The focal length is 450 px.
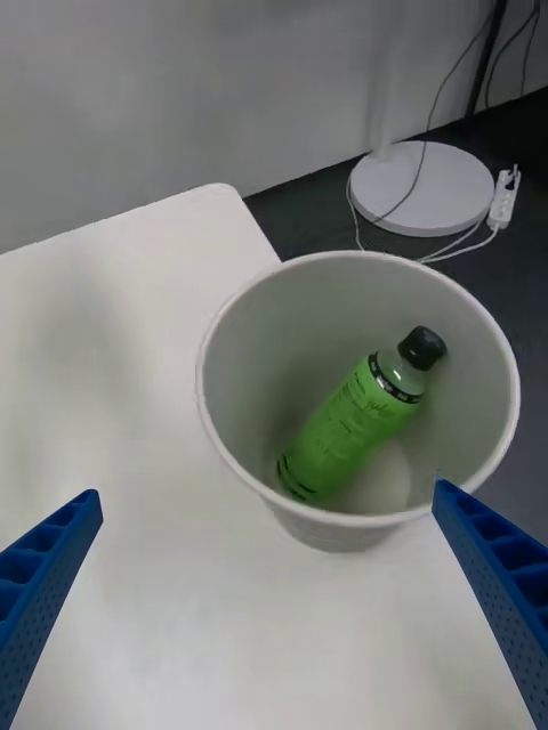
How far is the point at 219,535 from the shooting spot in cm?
47.2

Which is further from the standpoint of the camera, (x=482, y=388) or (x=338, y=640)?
(x=338, y=640)

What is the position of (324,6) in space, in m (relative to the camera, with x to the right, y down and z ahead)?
(0.188, -1.231, 1.501)

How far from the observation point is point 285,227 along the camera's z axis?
1.81 meters

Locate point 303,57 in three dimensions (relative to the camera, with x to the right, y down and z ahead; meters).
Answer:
(0.121, -1.121, 1.595)

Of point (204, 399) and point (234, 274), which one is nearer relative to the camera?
point (204, 399)

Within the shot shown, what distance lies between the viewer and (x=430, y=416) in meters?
0.41

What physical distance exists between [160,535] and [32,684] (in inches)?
6.60

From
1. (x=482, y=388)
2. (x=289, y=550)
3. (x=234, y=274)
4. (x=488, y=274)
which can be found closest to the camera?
(x=482, y=388)

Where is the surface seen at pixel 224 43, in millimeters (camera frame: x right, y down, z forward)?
(-147, -1066, 1451)

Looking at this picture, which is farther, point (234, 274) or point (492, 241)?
point (492, 241)

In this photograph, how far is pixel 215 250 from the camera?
706mm

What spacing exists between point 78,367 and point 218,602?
352 millimetres

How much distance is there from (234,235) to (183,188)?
1204mm

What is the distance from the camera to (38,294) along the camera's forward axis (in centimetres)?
68.3

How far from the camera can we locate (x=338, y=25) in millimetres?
1565

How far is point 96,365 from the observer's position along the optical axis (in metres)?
0.60

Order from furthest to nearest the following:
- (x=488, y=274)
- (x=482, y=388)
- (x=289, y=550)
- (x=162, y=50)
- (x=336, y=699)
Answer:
(x=488, y=274) > (x=162, y=50) > (x=289, y=550) > (x=336, y=699) > (x=482, y=388)

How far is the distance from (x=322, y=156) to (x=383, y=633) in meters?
1.94

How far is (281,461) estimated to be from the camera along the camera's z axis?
0.45 m

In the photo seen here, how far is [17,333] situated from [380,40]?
69.08 inches

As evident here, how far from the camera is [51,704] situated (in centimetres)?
40.1

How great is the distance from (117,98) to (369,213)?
98.3 centimetres
